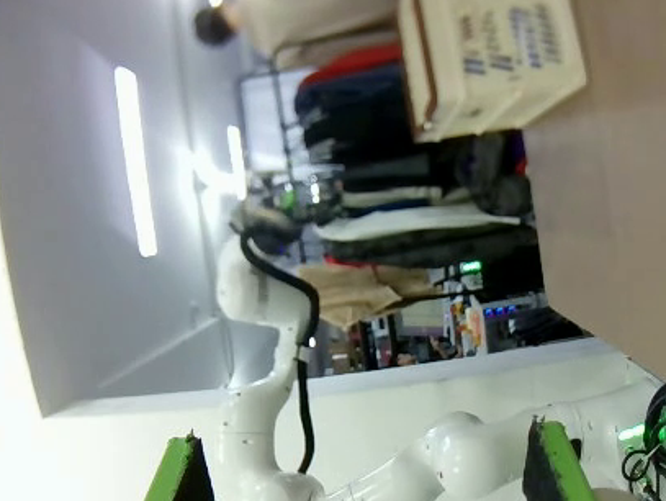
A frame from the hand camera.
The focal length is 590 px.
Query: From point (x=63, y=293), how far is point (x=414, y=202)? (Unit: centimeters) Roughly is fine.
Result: about 138 centimeters
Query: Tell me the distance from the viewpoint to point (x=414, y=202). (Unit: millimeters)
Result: about 1973 millimeters
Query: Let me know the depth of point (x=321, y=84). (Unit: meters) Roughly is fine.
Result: about 1.96 meters
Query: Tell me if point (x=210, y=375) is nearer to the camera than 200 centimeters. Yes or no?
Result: no
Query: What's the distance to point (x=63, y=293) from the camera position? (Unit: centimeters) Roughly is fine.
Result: about 216 centimeters
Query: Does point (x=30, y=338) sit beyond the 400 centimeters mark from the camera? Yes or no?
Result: no
